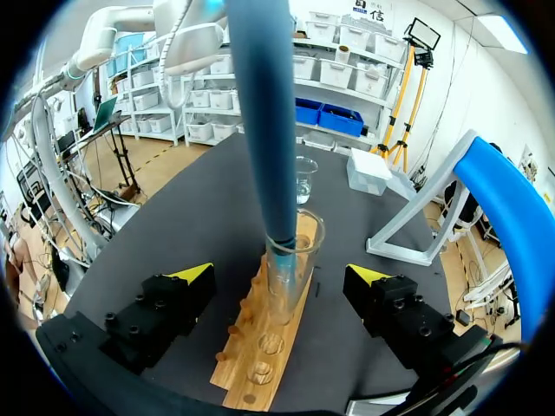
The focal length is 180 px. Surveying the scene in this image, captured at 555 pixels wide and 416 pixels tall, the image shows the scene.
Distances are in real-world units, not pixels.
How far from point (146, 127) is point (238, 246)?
3.23 metres

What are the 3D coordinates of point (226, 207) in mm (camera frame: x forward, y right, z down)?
(359, -110, 10)

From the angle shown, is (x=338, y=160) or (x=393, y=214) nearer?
(x=393, y=214)

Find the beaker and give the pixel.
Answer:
[305,178]

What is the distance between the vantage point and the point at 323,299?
0.23 m

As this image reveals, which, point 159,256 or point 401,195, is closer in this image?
point 159,256

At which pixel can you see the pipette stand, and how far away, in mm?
(401, 251), 291 mm

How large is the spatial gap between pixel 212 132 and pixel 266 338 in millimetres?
2362

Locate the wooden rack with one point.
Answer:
(259, 367)

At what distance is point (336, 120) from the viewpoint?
58.56 inches

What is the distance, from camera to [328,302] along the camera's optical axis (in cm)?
23.1

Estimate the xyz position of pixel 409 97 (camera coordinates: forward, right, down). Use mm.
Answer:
(1468, 1495, -1220)

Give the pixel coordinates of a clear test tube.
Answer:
(293,252)

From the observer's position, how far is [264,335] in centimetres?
17.8

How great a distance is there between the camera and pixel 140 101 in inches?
75.76

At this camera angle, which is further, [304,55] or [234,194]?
[304,55]

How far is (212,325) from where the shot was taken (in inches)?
7.40

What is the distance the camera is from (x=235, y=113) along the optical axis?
1727 millimetres

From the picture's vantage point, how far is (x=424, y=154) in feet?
5.93

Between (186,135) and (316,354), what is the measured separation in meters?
2.62

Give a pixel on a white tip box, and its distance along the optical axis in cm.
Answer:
[368, 170], 41.4 cm

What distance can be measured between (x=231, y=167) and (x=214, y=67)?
183.1cm
